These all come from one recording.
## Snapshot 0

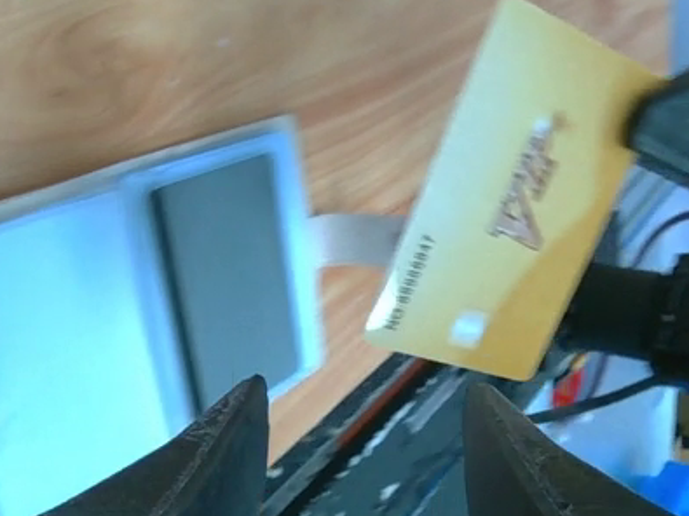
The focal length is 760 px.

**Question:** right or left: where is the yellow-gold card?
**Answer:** right

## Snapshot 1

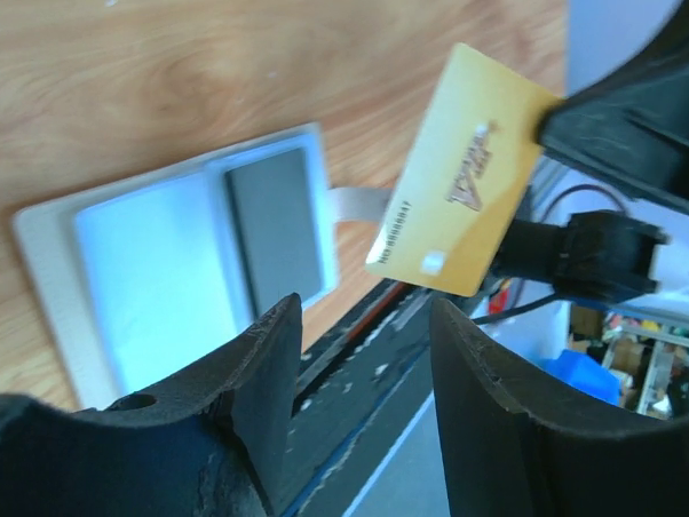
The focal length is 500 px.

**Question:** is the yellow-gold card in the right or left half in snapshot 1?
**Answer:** right

